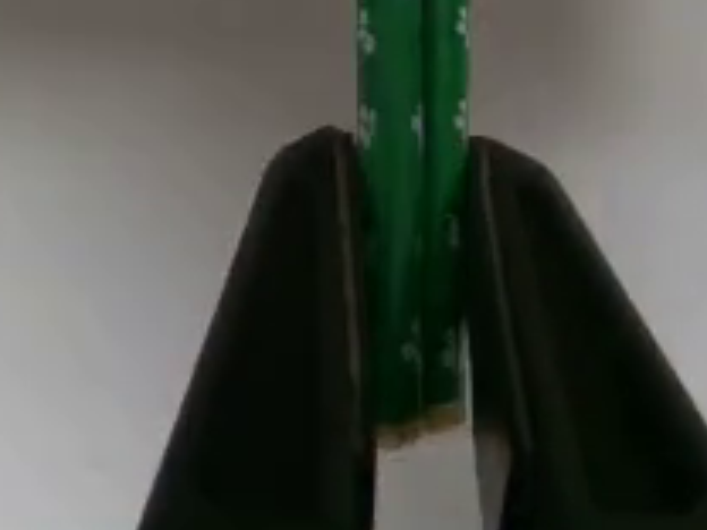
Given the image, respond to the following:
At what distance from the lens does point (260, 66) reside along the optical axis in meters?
0.168

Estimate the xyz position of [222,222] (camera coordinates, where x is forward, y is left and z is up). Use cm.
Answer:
(17.5, 2.1, 0.7)

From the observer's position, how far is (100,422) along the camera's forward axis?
7.27 inches

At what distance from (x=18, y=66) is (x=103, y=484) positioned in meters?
0.071

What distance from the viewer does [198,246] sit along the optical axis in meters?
0.176

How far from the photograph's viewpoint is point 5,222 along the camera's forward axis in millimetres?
173

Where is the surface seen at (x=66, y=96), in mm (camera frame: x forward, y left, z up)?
(168, 44, 26)

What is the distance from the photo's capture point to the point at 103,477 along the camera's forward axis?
188mm

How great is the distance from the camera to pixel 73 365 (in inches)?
7.14

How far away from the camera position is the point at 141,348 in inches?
7.11

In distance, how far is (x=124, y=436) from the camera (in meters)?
0.186

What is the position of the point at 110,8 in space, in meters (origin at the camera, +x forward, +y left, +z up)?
(0.165, 0.037, 0.039)

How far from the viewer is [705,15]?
171 millimetres
